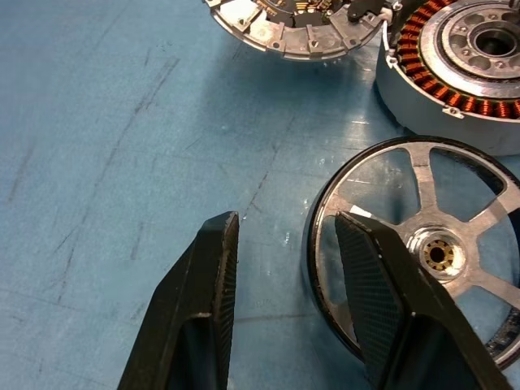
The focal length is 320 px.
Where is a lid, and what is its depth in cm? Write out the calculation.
Pixel: (300, 28)
Edges: (226, 30), (377, 30)
Span in pixels = 377 − 226 = 151 px
Physical span ≈ 6.7 cm
Distance from the camera = focal length × physical span ÷ span in pixels = 320 × 6.7 ÷ 151 = 14.2 cm
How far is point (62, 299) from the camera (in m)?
0.153
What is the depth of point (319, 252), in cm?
13.3
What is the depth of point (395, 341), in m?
0.065
